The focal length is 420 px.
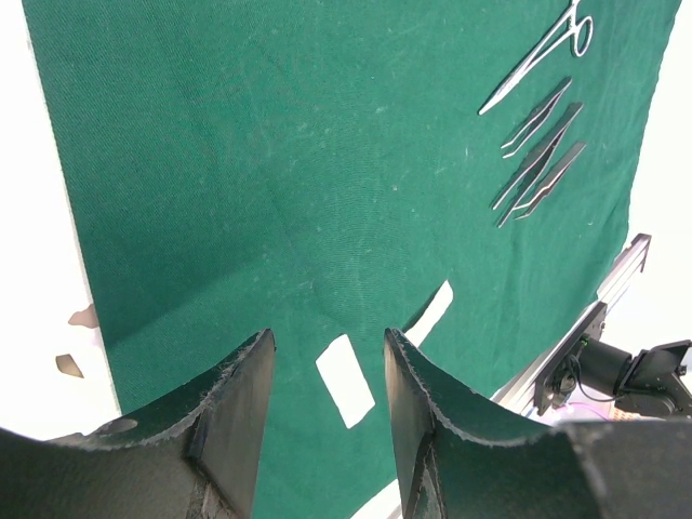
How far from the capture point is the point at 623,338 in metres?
0.829

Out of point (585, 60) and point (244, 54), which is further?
point (585, 60)

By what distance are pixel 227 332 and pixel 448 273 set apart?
166mm

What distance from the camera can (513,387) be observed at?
1.524 ft

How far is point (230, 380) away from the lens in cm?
9.6

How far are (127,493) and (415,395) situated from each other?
0.179 feet

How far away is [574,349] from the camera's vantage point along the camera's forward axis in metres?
0.556

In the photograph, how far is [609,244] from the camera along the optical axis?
1.745 feet

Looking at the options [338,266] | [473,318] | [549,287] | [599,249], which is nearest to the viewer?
[338,266]

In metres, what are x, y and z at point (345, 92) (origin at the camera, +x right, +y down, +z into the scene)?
(-0.003, -0.076, 0.189)

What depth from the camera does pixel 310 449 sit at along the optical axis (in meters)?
0.247

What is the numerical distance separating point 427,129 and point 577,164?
0.783 feet

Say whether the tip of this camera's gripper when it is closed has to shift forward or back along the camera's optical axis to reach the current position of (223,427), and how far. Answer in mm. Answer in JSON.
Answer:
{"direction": "back", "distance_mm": 65}

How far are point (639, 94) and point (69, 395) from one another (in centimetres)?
57.5

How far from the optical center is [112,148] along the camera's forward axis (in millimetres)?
133

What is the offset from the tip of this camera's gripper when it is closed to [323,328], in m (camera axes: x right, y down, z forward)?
(-0.007, 0.010, 0.076)

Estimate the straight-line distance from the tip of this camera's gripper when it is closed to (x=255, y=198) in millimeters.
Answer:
65

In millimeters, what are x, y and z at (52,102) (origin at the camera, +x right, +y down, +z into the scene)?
(-86, -46, 120)

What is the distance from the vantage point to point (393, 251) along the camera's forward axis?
246mm

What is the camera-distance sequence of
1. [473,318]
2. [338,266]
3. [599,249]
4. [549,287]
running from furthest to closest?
1. [599,249]
2. [549,287]
3. [473,318]
4. [338,266]

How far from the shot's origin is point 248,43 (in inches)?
6.00

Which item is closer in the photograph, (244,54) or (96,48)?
(96,48)

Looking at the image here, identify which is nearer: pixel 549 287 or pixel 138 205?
pixel 138 205

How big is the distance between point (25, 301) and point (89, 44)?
3.16 inches

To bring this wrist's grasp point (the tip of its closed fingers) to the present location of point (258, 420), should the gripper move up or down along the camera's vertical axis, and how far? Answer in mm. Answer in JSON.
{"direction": "down", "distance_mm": 19}

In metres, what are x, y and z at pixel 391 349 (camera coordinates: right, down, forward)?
(0.011, 0.025, 0.123)

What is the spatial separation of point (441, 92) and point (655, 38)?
37.1 centimetres
